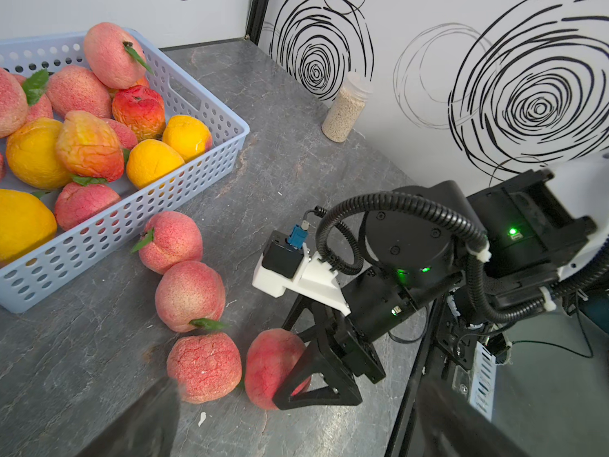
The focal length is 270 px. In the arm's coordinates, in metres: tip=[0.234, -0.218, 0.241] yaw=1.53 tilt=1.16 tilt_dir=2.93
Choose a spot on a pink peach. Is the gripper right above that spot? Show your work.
Pink peach: pixel (190, 292)
Spot straight below the gripper: (207, 433)
Gap right in the picture ≈ -0.045 m
Gap up in the picture ≈ 0.100 m
Picture right, in the arm's axes = (cos(yaw), sin(yaw)) = (cos(1.53), sin(1.53)) = (0.041, 0.999)
Picture up, in the arm's axes = (-sin(yaw), cos(yaw)) = (-0.999, 0.041)
Move = gap right · picture right + gap up · picture up = -0.045 · (0.041, 0.999) + 0.100 · (-0.999, 0.041) = (-0.102, -0.041) m
Goal = tip + move = (0.234, -0.218) + (-0.102, -0.041) = (0.132, -0.259) m
Length of the move = √((-0.102)² + (-0.041)²) = 0.110 m
Lined up (within 0.02 m)? 0.110 ≥ 0.02, so no
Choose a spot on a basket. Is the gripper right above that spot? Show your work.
Basket: pixel (18, 285)
Spot straight below the gripper: (207, 433)
Gap right in the picture ≈ -0.181 m
Gap up in the picture ≈ 0.090 m
Picture right, in the arm's axes = (cos(yaw), sin(yaw)) = (cos(1.53), sin(1.53)) = (0.041, 0.999)
Picture up, in the arm's axes = (-sin(yaw), cos(yaw)) = (-0.999, 0.041)
Move = gap right · picture right + gap up · picture up = -0.181 · (0.041, 0.999) + 0.090 · (-0.999, 0.041) = (-0.097, -0.177) m
Goal = tip + move = (0.234, -0.218) + (-0.097, -0.177) = (0.137, -0.395) m
Length of the move = √((-0.097)² + (-0.177)²) = 0.202 m
Lined up (within 0.02 m)? 0.202 ≥ 0.02, so no
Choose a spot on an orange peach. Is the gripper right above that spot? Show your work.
Orange peach: pixel (89, 150)
Spot straight below the gripper: (207, 433)
Gap right in the picture ≈ -0.172 m
Gap up in the picture ≈ 0.213 m
Picture right, in the arm's axes = (cos(yaw), sin(yaw)) = (cos(1.53), sin(1.53)) = (0.041, 0.999)
Picture up, in the arm's axes = (-sin(yaw), cos(yaw)) = (-0.999, 0.041)
Move = gap right · picture right + gap up · picture up = -0.172 · (0.041, 0.999) + 0.213 · (-0.999, 0.041) = (-0.220, -0.163) m
Goal = tip + move = (0.234, -0.218) + (-0.220, -0.163) = (0.014, -0.381) m
Length of the move = √((-0.220)² + (-0.163)²) = 0.274 m
Lined up (within 0.02 m)? 0.274 ≥ 0.02, so no
